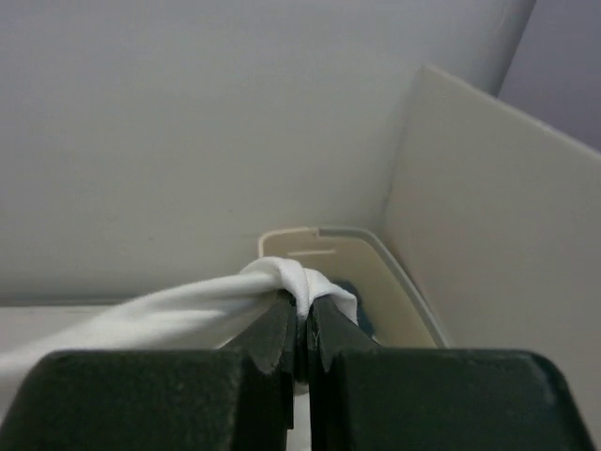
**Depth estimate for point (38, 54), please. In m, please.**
Roughly 0.547 metres

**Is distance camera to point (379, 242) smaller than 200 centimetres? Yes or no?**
Yes

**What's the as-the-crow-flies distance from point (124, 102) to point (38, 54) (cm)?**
Roughly 12.7 centimetres

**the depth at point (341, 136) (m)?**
Roughly 0.700 metres

